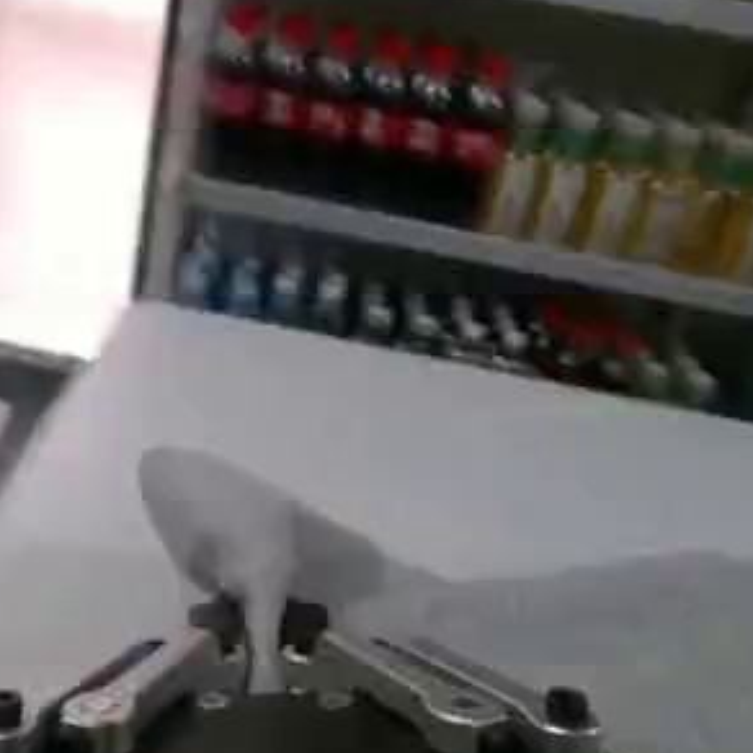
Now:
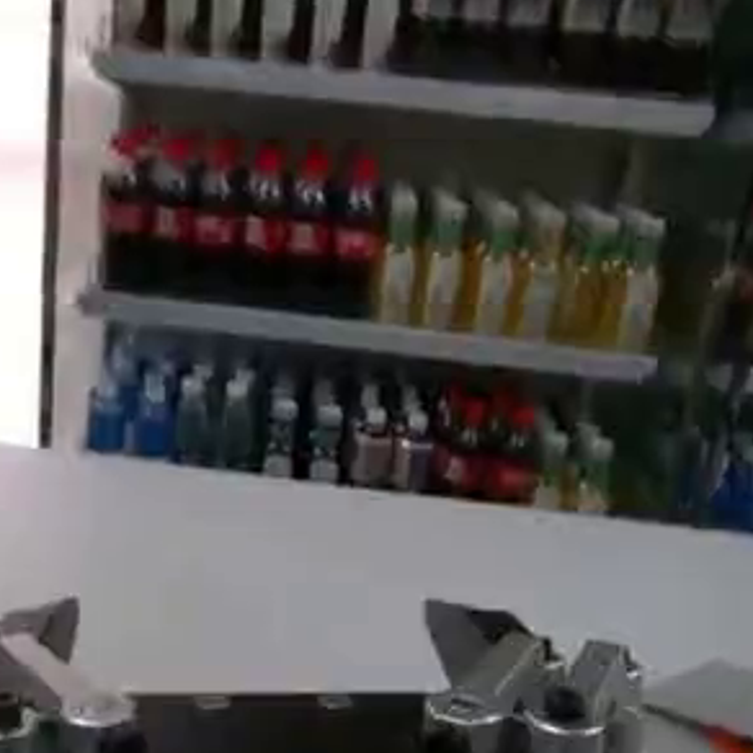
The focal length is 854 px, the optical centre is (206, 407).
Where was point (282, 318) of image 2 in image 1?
[391, 220]
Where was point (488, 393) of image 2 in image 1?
[586, 318]
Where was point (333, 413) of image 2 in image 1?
[427, 324]
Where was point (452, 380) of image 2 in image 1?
[552, 301]
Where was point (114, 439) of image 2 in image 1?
hidden
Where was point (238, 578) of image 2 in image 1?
[506, 470]
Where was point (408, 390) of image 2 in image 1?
[501, 308]
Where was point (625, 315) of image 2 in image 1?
[749, 246]
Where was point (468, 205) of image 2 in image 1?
[598, 114]
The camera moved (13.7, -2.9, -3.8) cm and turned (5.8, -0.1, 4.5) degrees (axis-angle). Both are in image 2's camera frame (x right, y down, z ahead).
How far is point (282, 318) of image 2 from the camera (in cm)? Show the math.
In image 1: (391, 220)
Lens distortion: small
Without the rotation = (391, 220) rotated by (-5.8, 0.1, -4.5) degrees = (378, 295)
Disparity in x = 378 − 282 = 96 px
Pixels from centre = 378 − 206 = 172 px
Depth = (focal length × move right − pixels from centre × move ahead) / disparity = (854 × 13.7 − 172 × (-3.8)) / 96 = (11699.8 − (-653.6)) / 96 = 12353.4 / 96 = 128.7 cm
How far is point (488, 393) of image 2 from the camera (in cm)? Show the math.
In image 1: (586, 318)
Lens distortion: small
Without the rotation = (586, 318) rotated by (-5.8, 0.1, -4.5) degrees = (580, 375)
Disparity in x = 580 − 488 = 92 px
Pixels from centre = 580 − 206 = 374 px
Depth = (focal length × move right − pixels from centre × move ahead) / disparity = (854 × 13.7 − 374 × (-3.8)) / 92 = (11699.8 − (-1421.2)) / 92 = 13121 / 92 = 142.6 cm
